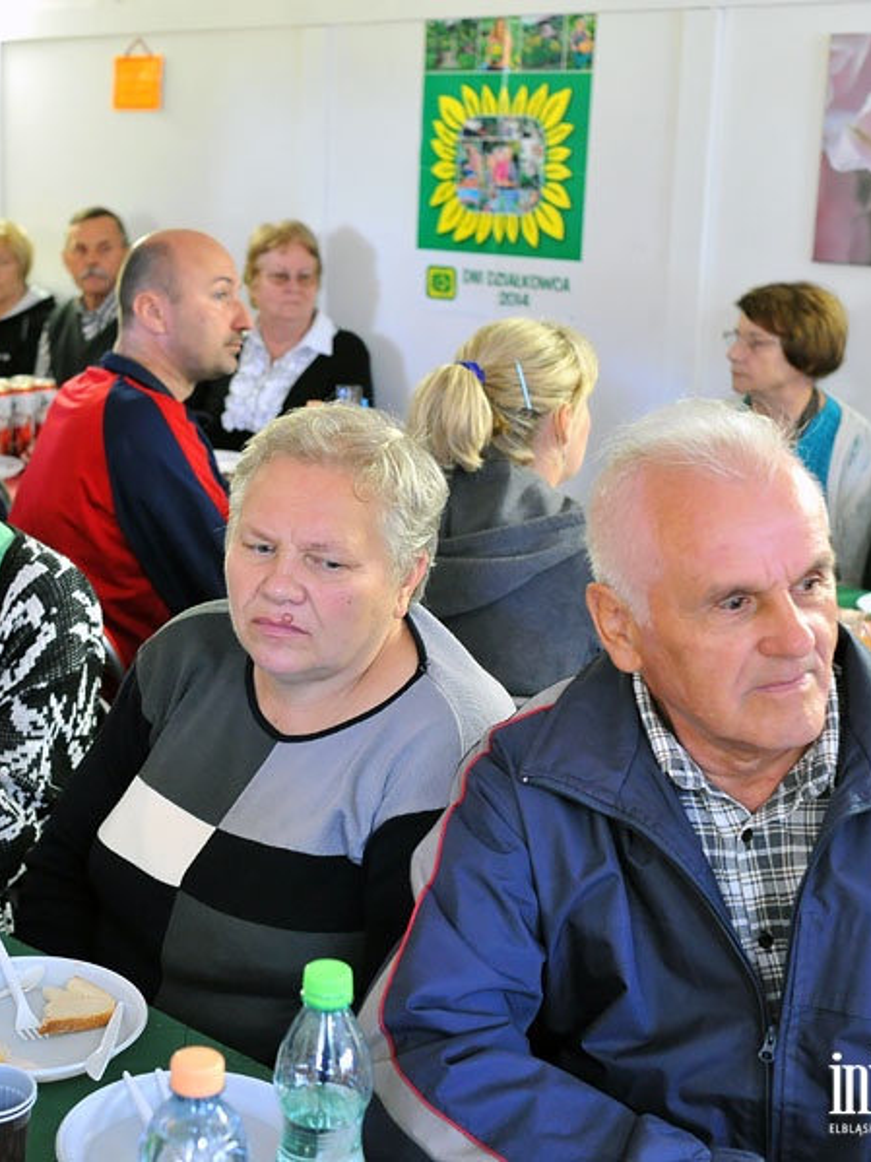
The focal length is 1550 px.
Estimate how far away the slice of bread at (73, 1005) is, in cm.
170.8
